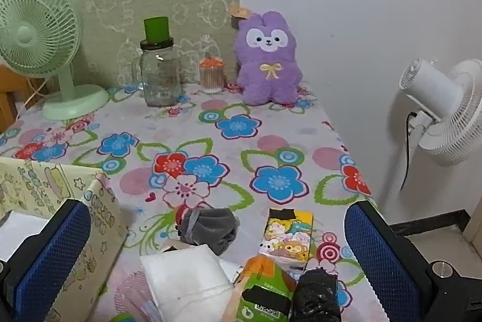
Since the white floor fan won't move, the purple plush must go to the right in the image to meet it.
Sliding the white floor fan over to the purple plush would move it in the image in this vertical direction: up.
